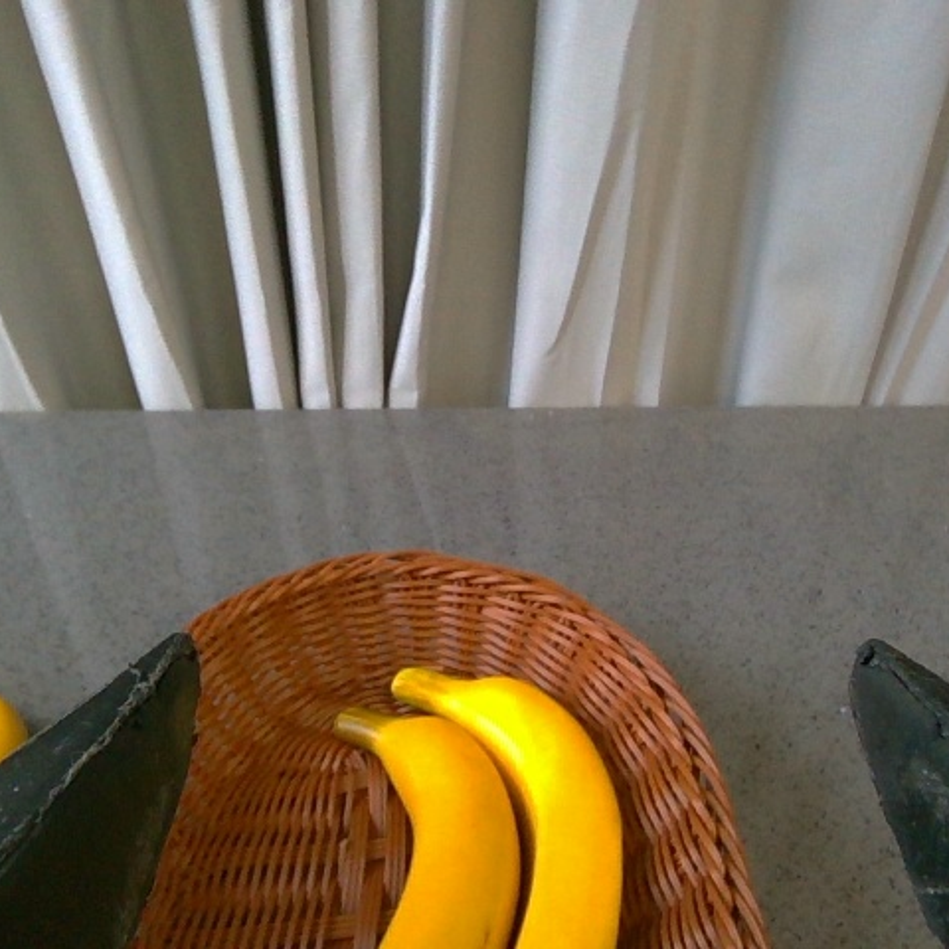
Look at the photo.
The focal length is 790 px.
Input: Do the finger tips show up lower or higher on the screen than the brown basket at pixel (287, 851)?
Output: Higher
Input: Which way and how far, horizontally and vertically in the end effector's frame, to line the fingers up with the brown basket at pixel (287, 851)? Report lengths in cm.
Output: Left: 7.5 cm and down: 20.5 cm
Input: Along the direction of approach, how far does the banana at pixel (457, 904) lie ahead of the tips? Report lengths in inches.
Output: 2.7 in
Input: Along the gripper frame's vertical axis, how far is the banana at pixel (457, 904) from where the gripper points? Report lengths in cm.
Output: Down: 16.6 cm
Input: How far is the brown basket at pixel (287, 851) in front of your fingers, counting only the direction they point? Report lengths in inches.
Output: 4.5 in
